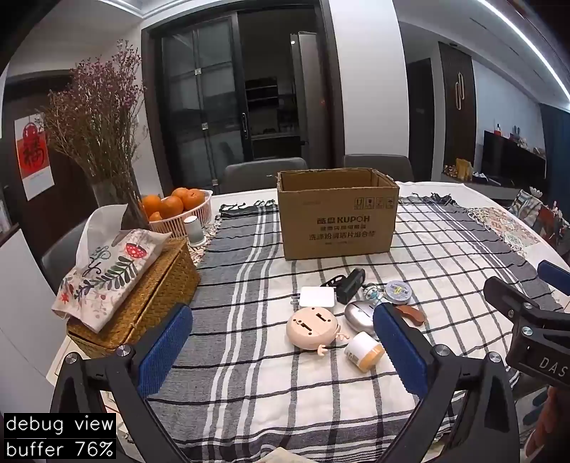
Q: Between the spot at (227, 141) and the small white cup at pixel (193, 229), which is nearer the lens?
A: the small white cup at pixel (193, 229)
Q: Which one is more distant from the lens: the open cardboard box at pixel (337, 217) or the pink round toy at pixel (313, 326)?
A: the open cardboard box
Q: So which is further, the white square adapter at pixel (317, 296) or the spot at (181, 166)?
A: the spot at (181, 166)
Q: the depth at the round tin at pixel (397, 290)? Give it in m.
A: about 0.318 metres
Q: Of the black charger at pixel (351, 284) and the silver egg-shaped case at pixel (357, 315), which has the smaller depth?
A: the silver egg-shaped case
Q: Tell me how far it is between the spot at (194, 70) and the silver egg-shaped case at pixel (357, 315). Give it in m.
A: about 1.958 metres
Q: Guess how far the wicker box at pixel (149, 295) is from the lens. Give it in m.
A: about 0.255 metres
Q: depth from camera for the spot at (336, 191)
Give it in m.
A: about 0.363 metres
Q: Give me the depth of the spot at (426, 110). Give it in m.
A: about 2.197 metres
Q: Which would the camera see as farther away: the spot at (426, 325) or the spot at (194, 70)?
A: the spot at (194, 70)
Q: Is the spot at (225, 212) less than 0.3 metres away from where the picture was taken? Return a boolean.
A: false
